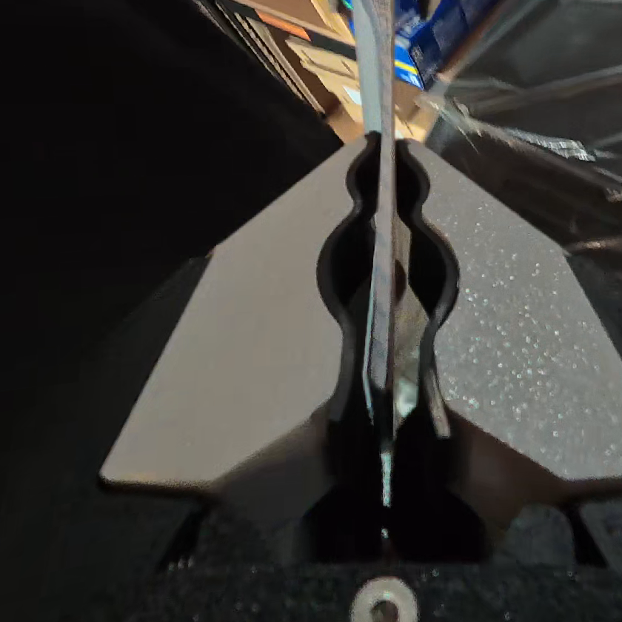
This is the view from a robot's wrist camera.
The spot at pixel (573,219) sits 707 mm from the camera.
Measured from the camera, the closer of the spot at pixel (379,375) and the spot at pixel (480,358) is the spot at pixel (480,358).
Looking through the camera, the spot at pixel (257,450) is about 72 mm away.
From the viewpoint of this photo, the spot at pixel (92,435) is 77 mm away.
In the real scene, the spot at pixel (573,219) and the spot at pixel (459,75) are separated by 272 mm, point to point.
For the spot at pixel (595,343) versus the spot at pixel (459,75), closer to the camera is the spot at pixel (595,343).
